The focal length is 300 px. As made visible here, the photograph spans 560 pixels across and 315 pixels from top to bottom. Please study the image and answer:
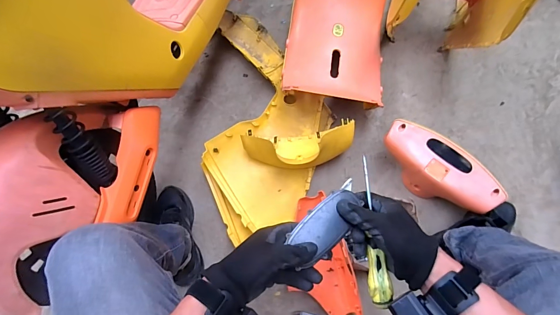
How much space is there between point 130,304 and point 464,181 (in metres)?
0.73

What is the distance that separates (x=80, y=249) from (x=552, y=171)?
1.17 m

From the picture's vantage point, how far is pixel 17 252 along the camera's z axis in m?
0.49

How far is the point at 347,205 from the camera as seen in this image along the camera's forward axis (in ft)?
1.32

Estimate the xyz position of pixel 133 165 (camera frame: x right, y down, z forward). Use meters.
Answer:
(-0.308, 0.016, 0.627)

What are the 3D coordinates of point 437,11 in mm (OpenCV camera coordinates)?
(611, -569, 1158)

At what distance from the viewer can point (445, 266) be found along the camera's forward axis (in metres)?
0.34

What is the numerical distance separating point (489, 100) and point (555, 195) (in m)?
0.34

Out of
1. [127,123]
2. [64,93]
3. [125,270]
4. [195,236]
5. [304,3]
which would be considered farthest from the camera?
[304,3]

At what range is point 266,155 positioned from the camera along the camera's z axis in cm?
82.1

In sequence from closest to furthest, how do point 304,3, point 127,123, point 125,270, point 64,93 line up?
1. point 125,270
2. point 64,93
3. point 127,123
4. point 304,3

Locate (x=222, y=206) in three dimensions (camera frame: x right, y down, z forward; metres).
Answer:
(-0.160, 0.137, 0.830)

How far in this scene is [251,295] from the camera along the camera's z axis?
37.4 cm

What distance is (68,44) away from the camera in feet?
1.57

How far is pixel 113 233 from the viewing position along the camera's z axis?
0.37 metres

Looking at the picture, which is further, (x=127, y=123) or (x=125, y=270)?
(x=127, y=123)

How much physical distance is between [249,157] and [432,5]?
3.136 ft

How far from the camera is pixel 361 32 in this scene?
0.93 m

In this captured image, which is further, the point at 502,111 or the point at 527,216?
the point at 502,111

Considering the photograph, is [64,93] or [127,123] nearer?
[64,93]

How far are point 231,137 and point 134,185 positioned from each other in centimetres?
31.8

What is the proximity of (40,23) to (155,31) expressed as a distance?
23.8 centimetres

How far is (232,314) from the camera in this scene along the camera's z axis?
0.35 meters
